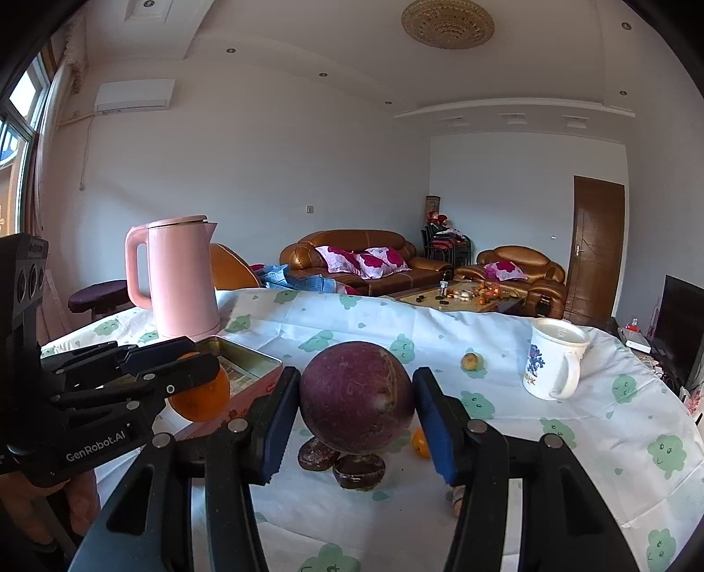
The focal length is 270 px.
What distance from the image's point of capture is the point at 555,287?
2637 millimetres

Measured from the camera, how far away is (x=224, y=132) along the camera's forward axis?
206.8 centimetres

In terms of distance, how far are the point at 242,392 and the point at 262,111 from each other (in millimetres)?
3080

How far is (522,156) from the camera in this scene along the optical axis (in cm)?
319.9

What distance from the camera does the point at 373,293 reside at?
2542 millimetres

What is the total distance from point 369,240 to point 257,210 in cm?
144.7

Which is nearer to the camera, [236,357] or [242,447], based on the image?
[242,447]

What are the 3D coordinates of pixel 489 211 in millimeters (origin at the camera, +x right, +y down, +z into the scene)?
(2170, -1480, 3823)

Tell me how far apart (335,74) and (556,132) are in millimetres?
3318

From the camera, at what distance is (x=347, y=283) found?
2.30 m

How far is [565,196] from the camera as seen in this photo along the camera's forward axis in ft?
9.44

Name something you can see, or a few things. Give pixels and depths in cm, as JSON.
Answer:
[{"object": "white mug", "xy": [552, 365], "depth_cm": 28.1}, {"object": "round purple fruit", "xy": [357, 396], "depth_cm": 9.3}]

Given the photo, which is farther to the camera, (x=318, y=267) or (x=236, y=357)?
(x=318, y=267)

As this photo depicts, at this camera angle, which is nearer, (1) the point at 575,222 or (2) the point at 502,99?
(2) the point at 502,99

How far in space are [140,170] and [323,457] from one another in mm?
2695

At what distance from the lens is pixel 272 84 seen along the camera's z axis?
2200 millimetres

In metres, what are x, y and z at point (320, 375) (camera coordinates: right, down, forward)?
(-0.013, 0.028, 0.102)

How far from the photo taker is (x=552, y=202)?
304.8 centimetres
